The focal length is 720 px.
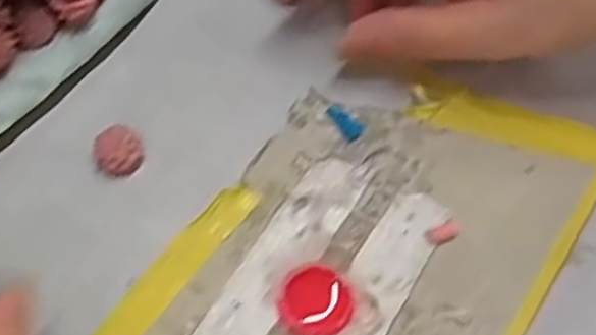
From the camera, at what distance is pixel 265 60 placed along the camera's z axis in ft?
1.059

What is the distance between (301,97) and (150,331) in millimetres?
116

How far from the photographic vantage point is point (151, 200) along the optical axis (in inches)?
11.23

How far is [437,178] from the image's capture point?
11.61 inches

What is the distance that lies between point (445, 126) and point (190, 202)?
11.3 centimetres

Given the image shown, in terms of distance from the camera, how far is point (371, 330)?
260 mm

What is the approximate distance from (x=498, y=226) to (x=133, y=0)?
7.20 inches

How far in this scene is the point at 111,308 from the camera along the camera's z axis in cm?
26.5

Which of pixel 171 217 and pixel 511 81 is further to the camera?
pixel 511 81

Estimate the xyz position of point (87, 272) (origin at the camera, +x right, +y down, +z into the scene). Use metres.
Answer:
(-0.080, 0.040, 0.270)

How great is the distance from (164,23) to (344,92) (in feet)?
0.295

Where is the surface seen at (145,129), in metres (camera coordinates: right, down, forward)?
(-0.064, -0.016, 0.299)

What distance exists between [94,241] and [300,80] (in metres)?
0.112

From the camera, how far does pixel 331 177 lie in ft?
0.952

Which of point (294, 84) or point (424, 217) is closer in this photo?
point (424, 217)

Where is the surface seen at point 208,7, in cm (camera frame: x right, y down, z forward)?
(-4.2, -7.5, 33.4)

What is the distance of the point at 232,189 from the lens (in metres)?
0.282

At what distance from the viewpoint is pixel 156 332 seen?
0.851 feet

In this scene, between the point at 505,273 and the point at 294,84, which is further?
the point at 294,84

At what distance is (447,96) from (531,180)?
1.98 inches

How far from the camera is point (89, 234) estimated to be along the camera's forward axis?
0.905ft
